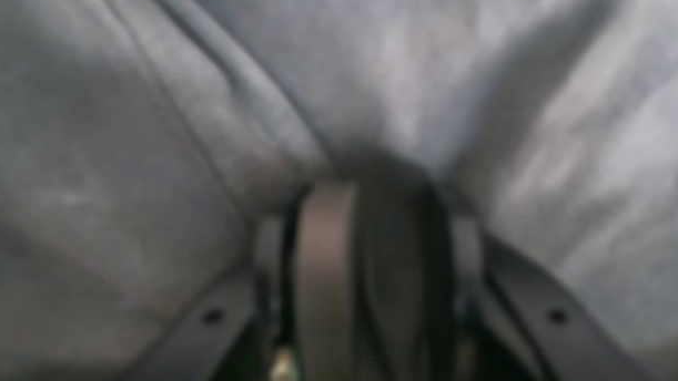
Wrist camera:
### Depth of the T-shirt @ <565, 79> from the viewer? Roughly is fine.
Around 4 inches.

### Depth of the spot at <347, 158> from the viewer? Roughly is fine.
Around 4 inches.

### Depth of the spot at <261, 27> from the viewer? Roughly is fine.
Around 4 inches.

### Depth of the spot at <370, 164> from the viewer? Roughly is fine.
Around 4 inches.

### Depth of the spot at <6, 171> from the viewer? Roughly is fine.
Around 4 inches.

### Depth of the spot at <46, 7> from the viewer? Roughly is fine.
Around 5 inches.

